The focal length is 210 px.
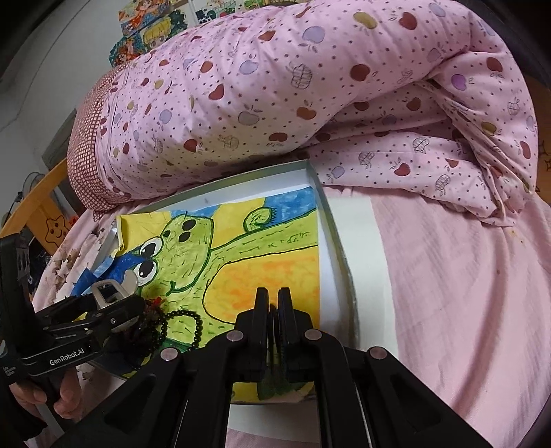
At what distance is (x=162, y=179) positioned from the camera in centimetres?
30.7

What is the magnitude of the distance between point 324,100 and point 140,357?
12.26 inches

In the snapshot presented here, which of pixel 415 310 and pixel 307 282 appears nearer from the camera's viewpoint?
pixel 415 310

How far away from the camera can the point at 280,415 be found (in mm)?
115

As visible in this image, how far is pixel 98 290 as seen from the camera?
155 millimetres

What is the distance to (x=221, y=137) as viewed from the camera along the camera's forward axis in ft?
0.670

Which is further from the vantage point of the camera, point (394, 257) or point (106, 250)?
point (106, 250)

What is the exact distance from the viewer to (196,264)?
0.233m

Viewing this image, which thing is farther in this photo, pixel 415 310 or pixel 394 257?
pixel 394 257

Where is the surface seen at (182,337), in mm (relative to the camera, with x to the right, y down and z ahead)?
(-85, 93, 174)

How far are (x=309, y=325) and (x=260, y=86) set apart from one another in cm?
18.7

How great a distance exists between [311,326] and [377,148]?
0.224m

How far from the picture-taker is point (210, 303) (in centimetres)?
19.3

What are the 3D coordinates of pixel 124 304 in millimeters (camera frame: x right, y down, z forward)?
(-123, 54, 140)

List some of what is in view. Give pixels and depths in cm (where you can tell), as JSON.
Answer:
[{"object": "black bead bracelet", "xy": [187, 324]}, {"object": "basket", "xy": [110, 291], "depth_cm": 16.5}]

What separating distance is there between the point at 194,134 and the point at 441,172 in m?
0.280

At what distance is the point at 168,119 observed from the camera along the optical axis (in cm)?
20.2

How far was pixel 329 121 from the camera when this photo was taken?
23.6cm
